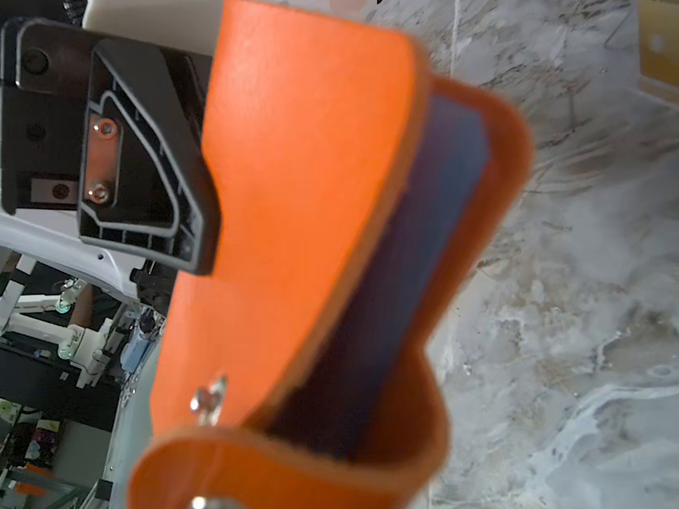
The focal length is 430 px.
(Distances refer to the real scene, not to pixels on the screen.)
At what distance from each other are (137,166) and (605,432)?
0.708ft

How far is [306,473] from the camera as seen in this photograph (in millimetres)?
49

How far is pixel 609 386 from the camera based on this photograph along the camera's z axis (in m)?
0.218

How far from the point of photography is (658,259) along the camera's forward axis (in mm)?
221

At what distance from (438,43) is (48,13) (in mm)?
369

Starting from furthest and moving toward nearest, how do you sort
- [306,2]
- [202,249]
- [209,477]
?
[306,2], [202,249], [209,477]

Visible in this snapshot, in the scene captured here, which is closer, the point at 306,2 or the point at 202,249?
the point at 202,249

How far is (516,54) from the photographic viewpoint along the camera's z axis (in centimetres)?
34.6

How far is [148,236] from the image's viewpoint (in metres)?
0.118

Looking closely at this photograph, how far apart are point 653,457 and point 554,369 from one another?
4.8 centimetres

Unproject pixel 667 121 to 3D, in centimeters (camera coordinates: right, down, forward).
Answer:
(16.0, -6.4, 24.2)

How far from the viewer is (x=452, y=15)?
0.441 meters

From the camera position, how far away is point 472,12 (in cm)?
41.3

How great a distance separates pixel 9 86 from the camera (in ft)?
0.404

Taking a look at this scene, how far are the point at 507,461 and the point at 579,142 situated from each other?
170 millimetres

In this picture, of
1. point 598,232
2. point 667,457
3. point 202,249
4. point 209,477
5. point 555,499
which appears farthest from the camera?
point 598,232

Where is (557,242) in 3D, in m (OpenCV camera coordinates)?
(0.116, -0.008, 0.262)

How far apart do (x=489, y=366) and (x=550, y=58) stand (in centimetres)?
20.2

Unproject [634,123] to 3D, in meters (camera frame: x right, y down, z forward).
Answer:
(0.153, -0.067, 0.253)

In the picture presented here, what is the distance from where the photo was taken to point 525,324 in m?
0.258

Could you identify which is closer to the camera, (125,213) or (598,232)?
(125,213)

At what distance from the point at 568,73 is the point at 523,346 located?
0.559 feet
